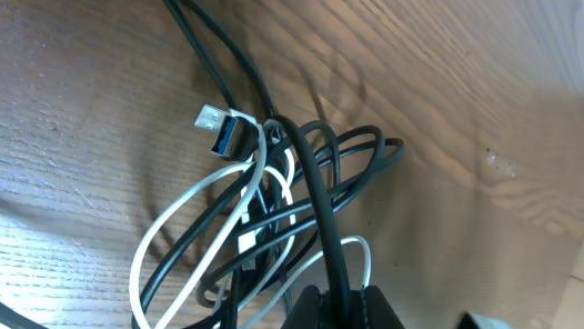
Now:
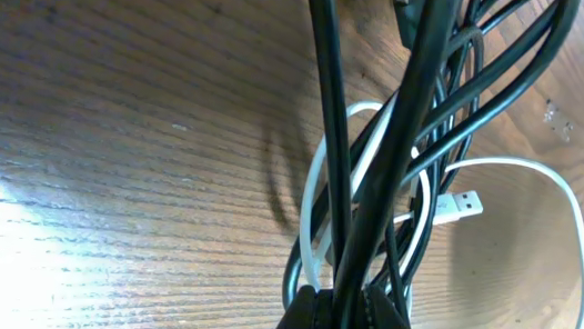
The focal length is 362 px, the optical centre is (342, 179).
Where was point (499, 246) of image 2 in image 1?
[469, 258]
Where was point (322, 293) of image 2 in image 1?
on the gripper
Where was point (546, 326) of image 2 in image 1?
out of view
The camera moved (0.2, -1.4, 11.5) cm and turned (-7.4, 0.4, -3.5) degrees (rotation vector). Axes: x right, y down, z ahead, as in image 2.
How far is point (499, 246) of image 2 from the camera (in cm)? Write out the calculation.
In image 1: (469, 258)
Lens distortion: small
Corrected for the turn = (469, 258) rotated by (7.4, -0.4, 3.5) degrees = (460, 217)
Shift in x = 460 - 499 = -39 px
Pixels from centre = 460 - 342 = 118 px
Depth = (focal length * move right - pixels from centre * move ahead) / shift = (362 * 0.2 - 118 * 11.5) / (-39) = (72.4 - 1357) / (-39) = -1284.6 / (-39) = 32.9 cm
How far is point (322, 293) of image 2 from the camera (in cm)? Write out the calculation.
In image 1: it moves with the camera, so can't triangulate
Depth: about 8.5 cm
